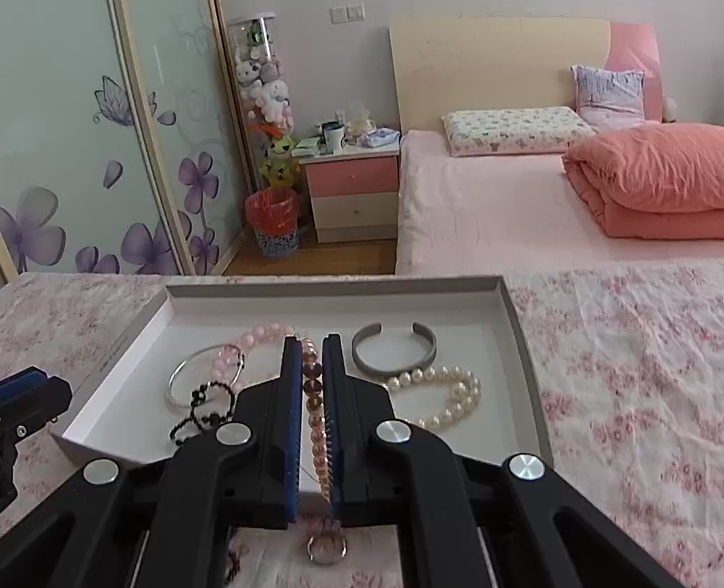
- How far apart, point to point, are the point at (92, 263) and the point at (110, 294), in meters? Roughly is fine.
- 0.89 m
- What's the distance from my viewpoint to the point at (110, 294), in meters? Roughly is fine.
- 0.47 m
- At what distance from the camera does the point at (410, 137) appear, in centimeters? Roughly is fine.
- 193 cm
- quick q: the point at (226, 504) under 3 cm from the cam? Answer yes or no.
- no
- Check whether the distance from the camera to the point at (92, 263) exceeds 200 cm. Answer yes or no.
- no
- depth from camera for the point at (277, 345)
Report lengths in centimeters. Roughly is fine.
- 36 cm
